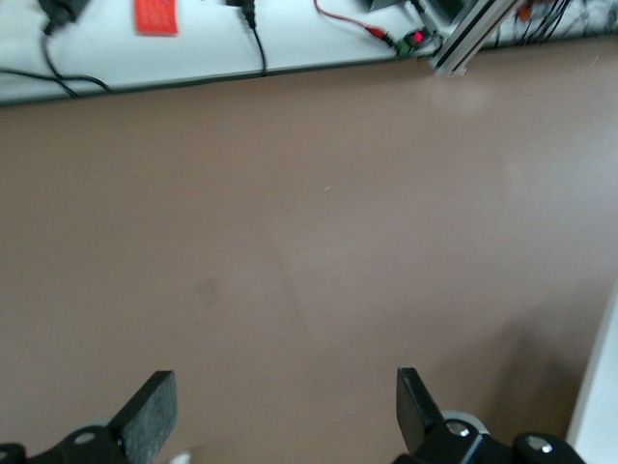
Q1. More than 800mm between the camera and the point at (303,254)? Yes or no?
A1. No.

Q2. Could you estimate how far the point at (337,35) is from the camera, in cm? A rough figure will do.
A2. Roughly 60cm from the viewpoint.

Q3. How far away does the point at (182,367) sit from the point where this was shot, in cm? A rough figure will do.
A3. Maybe 41cm.

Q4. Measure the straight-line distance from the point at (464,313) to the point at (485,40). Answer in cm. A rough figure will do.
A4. Estimated: 42cm.

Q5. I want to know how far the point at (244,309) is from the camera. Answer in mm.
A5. 451mm or so.

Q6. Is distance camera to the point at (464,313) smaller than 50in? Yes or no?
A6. Yes.

